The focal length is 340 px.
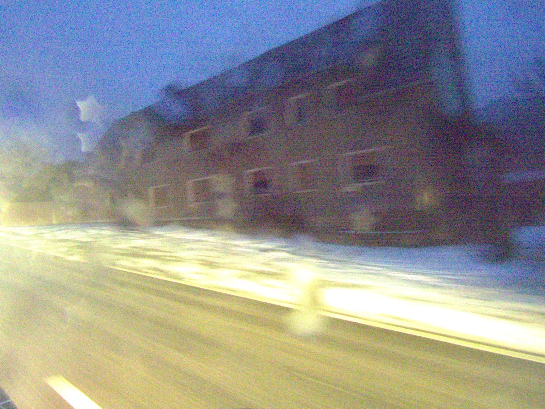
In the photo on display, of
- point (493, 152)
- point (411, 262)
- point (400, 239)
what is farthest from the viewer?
point (493, 152)

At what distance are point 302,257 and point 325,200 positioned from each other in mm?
5172

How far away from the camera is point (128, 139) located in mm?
23272

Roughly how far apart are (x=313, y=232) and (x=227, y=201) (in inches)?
246

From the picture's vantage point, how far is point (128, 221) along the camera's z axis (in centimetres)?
2381

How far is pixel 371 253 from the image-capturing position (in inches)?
405

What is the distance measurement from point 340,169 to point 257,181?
4.57 m

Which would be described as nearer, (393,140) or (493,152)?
(393,140)

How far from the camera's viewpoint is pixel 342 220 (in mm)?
14171

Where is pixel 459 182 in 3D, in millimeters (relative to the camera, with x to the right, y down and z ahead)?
(8372, -953, 15990)

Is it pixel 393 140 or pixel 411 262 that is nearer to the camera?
pixel 411 262

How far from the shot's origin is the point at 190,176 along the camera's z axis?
19.9 m

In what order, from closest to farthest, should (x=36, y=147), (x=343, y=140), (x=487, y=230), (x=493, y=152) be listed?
(x=343, y=140) → (x=487, y=230) → (x=493, y=152) → (x=36, y=147)

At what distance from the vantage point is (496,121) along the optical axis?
1117 cm

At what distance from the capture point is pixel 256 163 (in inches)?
663

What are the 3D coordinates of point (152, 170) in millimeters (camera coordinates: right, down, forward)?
(-8004, -2211, 22175)

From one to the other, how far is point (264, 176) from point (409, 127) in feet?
22.5

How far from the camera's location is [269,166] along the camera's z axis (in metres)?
16.3

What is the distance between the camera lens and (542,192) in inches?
1387

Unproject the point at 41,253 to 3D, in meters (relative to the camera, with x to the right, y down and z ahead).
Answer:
(-8.32, 1.72, 11.62)

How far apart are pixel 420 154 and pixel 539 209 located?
3120 centimetres

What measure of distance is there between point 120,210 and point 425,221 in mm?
20925

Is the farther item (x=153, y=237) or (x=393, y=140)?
(x=153, y=237)
